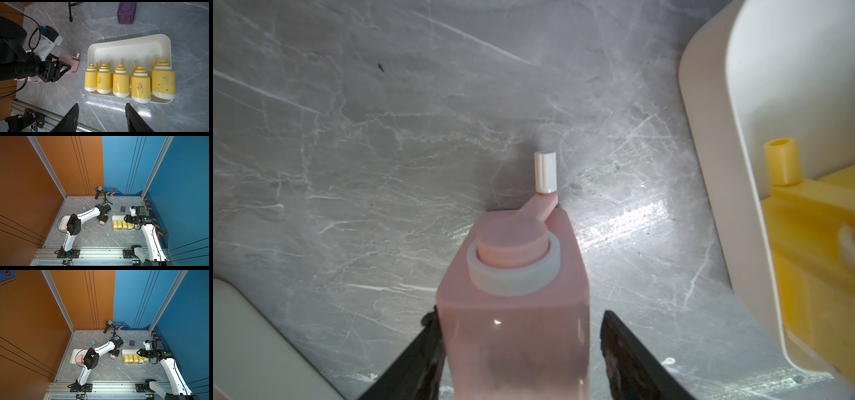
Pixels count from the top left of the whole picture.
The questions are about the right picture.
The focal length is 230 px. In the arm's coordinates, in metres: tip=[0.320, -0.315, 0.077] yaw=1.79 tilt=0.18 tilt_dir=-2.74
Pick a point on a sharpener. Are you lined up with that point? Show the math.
Sharpener: at (515, 295)
Spot straight below the gripper: (527, 323)
Gap right in the picture ≈ -0.003 m
Gap up in the picture ≈ 0.027 m
Picture right, in the arm's axes = (cos(yaw), sin(yaw)) = (cos(1.79), sin(1.79)) = (-0.217, 0.976)
Picture up, in the arm's axes = (-sin(yaw), cos(yaw)) = (-0.976, -0.217)
Move = gap right × picture right + gap up × picture up = -0.003 × (-0.217, 0.976) + 0.027 × (-0.976, -0.217) = (-0.026, -0.009) m
New position = tip + move = (0.320, -0.315) + (-0.026, -0.009) = (0.294, -0.324) m
Distance to move = √((-0.026)² + (-0.009)²) = 0.028 m
Lined up (within 0.02 m)? 0.028 ≥ 0.02, so no
